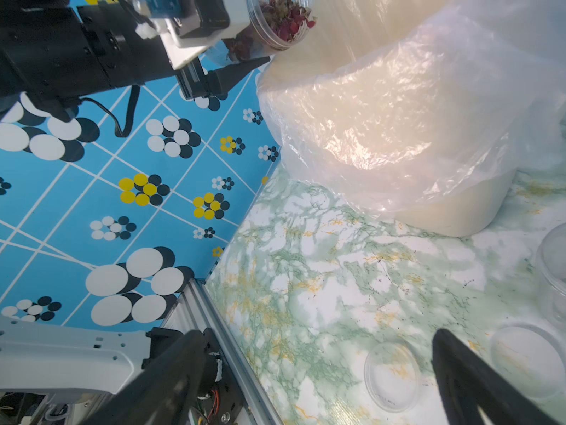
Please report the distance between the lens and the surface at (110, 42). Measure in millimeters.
218mm

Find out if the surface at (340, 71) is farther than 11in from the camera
No

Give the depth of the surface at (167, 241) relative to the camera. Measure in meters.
0.682m

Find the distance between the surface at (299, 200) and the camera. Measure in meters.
0.545m

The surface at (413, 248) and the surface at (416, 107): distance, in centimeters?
25.2cm

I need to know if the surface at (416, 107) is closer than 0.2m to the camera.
Yes

